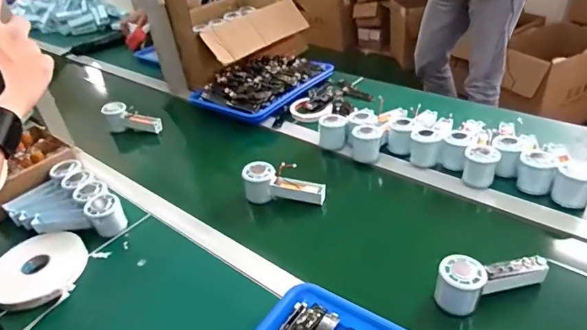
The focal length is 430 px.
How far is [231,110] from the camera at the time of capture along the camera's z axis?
1093 mm

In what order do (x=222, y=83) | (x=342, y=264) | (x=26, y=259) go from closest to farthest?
1. (x=26, y=259)
2. (x=342, y=264)
3. (x=222, y=83)

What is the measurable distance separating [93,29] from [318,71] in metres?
1.379

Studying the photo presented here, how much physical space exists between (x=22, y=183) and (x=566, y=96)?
2.291m

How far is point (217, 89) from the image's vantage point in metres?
1.138

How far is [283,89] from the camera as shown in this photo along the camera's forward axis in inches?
43.80

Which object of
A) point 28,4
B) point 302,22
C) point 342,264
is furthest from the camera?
point 28,4

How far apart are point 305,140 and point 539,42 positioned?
1.916 metres

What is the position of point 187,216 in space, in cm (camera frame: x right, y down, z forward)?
(-21.9, 10.8, 89.8)

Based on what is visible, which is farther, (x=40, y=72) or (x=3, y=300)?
(x=3, y=300)

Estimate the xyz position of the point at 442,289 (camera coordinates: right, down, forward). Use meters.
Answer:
(0.199, 0.167, 0.561)

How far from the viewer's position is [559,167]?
2.238 ft

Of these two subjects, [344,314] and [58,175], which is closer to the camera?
[344,314]

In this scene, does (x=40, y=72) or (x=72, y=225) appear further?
(x=72, y=225)

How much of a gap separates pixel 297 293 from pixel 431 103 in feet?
2.164

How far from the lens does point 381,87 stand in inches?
45.50

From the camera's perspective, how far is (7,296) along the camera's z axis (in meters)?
0.668

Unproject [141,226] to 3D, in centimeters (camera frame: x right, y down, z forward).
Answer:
(-27.5, 11.3, 78.8)

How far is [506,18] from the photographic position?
158.1cm

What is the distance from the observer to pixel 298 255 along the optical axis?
1.019m

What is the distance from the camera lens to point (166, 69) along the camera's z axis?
48.93 inches

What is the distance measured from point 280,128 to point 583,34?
6.394ft

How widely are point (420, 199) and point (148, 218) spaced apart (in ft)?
1.771
